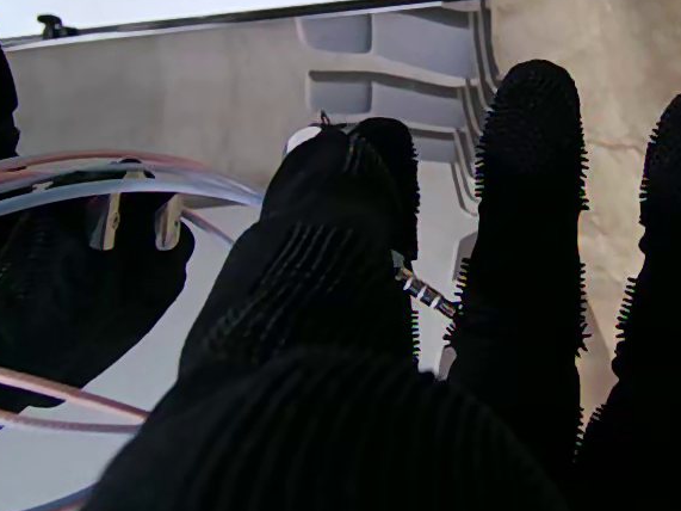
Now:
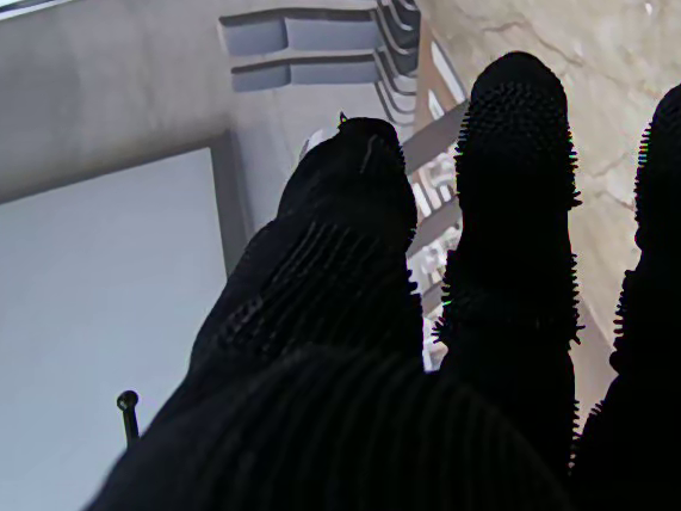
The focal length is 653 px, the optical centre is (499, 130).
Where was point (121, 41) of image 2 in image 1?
[211, 78]
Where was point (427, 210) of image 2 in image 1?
hidden
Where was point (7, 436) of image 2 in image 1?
[8, 479]
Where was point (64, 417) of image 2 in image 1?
[70, 470]
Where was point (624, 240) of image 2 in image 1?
out of view
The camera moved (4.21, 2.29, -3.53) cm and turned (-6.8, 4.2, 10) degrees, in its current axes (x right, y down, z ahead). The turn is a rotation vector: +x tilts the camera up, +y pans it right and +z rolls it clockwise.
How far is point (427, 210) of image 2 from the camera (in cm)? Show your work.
Match in image 1: hidden, so can't triangulate
Depth ≈ 70.2 cm
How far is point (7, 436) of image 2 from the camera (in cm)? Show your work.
Match in image 1: (8, 479)
Lens distortion: too large to triangulate
Depth ≈ 56.4 cm
